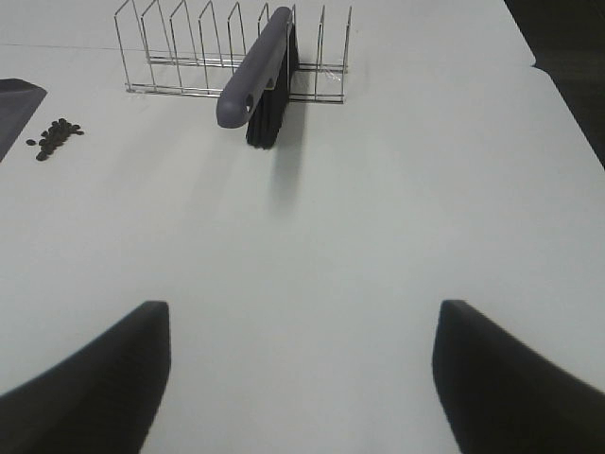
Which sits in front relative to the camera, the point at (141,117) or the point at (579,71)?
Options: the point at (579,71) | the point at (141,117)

the point at (141,117)

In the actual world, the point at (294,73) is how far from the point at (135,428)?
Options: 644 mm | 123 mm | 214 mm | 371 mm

644 mm

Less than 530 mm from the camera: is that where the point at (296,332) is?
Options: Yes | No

Yes

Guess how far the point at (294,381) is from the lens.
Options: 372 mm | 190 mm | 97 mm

372 mm

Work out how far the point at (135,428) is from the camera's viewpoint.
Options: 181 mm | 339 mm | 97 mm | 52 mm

97 mm

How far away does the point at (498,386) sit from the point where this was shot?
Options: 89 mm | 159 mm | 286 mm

89 mm

